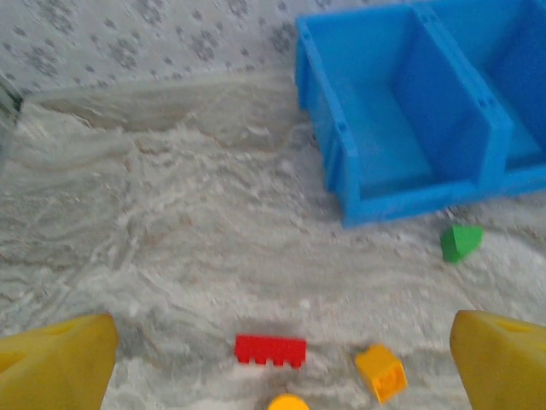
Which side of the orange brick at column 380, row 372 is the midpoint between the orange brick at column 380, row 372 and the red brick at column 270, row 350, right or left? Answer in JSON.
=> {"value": "left"}
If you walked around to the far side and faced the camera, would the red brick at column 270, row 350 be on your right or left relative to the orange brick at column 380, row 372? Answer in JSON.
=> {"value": "right"}
